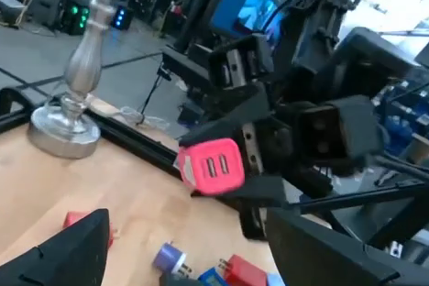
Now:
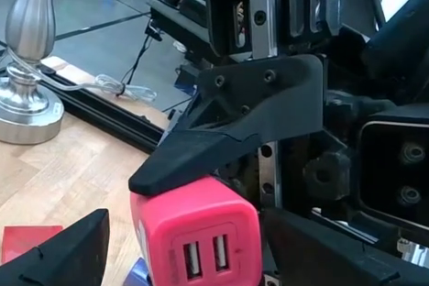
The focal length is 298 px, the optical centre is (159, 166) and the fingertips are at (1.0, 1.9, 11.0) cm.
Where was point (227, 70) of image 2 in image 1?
[220, 94]
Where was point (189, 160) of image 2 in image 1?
[206, 131]
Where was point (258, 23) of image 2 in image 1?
[234, 70]
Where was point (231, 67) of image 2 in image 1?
[222, 92]
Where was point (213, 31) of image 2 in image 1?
[210, 73]
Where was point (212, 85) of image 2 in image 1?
[213, 103]
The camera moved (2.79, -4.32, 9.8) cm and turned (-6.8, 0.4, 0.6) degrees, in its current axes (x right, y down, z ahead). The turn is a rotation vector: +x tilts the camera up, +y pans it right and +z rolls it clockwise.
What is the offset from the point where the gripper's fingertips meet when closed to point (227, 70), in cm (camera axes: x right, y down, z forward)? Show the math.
In image 1: (220, 94)
Lens distortion: small
Without the rotation = (220, 94) rotated by (6.8, -0.4, -0.6) degrees = (219, 55)
Disparity in y = 55 - 70 = -15 px
Pixels from centre = 55 - 166 = -111 px
Depth = (focal length · move down - pixels from centre · move ahead) / disparity = (298 · (-4.32) - (-111) · 9.8) / (-15) = (-1287.36 - (-1087.8)) / (-15) = -199.56 / (-15) = 13.3 cm
Right of the camera = (x - centre x) · depth / focal length = (227 - 159) · 13.3 / 298 = 3.0 cm
Down from the camera = (y - centre y) · depth / focal length = (70 - 166) · 13.3 / 298 = -4.3 cm
Offset = (right, down, depth) - fingertips = (3.0, -4.3, 13.3) - (1.0, 1.9, 11.0) = (2.0, -6.2, 2.3) cm
Between the fingers? no
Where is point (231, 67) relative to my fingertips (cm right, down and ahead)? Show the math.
In image 1: (222, 92)
Lens distortion: too large to triangulate
Estimated depth ≈ 13.3 cm
Right of the camera = (x - centre x) · depth / focal length = (231 - 159) · 13.3 / 298 = 3.2 cm
Down from the camera = (y - centre y) · depth / focal length = (67 - 166) · 13.3 / 298 = -4.4 cm
Offset = (right, down, depth) - fingertips = (3.2, -4.4, 13.3) - (1.0, 1.9, 11.0) = (2.2, -6.3, 2.3) cm
Between the fingers? no
